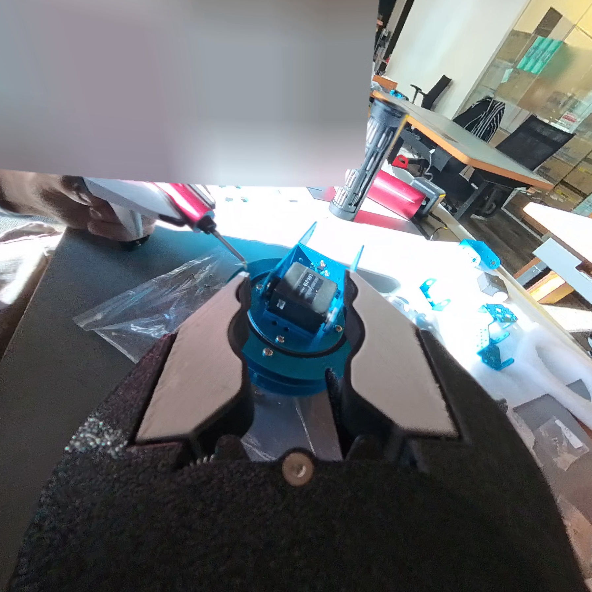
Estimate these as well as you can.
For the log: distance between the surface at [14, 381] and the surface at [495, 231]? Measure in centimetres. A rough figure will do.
Roughly 390 cm

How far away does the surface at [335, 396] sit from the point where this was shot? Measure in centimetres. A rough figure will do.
Roughly 19 cm

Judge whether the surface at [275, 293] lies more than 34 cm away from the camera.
No

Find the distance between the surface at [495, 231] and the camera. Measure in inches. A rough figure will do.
Roughly 120 in

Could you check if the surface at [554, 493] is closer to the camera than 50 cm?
Yes

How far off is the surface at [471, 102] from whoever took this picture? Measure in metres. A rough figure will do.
Roughly 4.32 m

